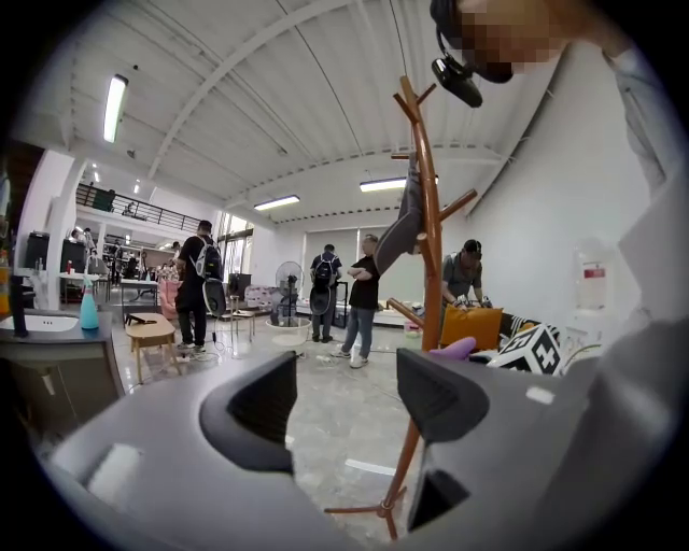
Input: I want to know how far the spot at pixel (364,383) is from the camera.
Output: I'd estimate 1448 millimeters.
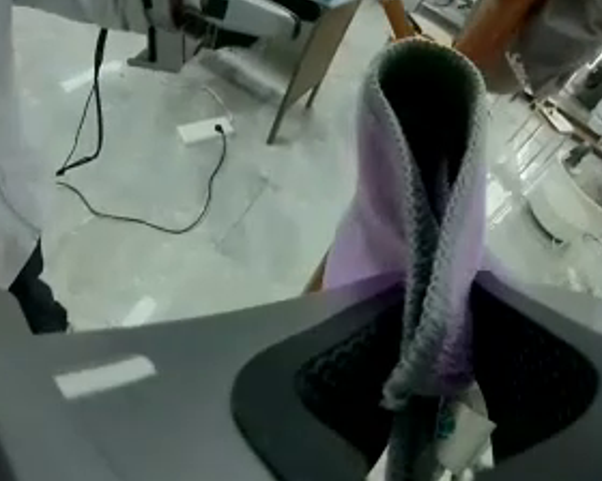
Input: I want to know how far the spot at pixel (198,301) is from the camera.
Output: I'd estimate 1197 millimeters.
